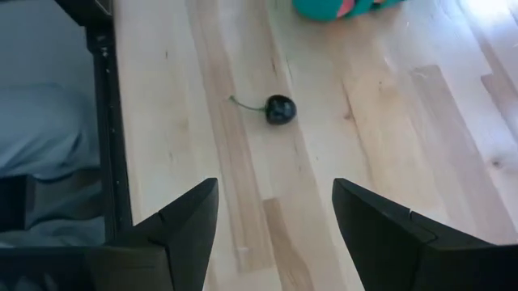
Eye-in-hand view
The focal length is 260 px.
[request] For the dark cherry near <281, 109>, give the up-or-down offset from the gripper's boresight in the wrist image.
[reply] Just 11 millimeters up.
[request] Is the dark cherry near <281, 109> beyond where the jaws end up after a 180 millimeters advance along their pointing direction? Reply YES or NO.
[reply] NO
